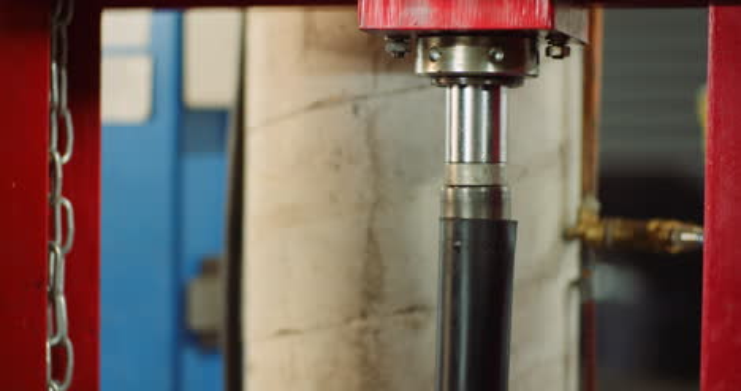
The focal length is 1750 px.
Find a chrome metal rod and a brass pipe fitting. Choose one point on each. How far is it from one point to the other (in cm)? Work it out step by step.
Chrome metal rod: pixel (475, 124), depth ~ 138.6 cm
Brass pipe fitting: pixel (635, 233), depth ~ 185.3 cm
Gap in the image plane ~ 22.0 cm
Depth gap = 185.3 - 138.6 = 46.7 cm
Total distance = sqrt(gap in the image plane**2 + depth gap**2) = sqrt(22.0**2 + 46.7**2) = 51.6 cm
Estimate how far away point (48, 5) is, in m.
1.502
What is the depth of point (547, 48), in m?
1.390
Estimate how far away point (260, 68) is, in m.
1.807
